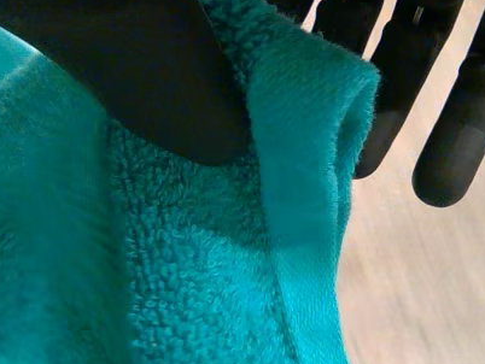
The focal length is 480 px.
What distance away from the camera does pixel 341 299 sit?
1.973 feet

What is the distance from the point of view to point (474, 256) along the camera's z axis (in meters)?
0.542

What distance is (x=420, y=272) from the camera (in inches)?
22.27

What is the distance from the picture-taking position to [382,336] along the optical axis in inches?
22.19

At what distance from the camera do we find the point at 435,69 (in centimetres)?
63.4

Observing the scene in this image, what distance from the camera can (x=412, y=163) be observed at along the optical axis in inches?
24.02

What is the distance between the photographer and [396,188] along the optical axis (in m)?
0.610

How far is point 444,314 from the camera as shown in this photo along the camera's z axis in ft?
1.768

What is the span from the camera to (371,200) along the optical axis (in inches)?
24.46
